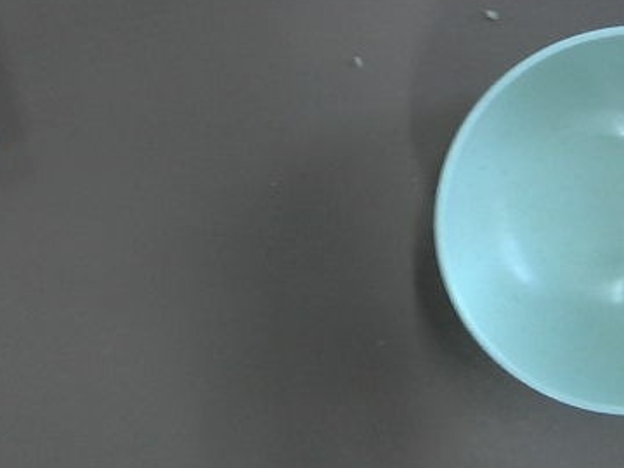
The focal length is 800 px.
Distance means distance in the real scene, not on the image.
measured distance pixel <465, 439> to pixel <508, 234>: 9.3cm
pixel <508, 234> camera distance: 31.5cm
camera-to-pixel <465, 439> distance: 34.5cm
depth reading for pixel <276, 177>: 33.4cm
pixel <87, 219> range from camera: 34.8cm
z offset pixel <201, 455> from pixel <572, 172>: 5.1cm
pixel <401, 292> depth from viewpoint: 33.7cm
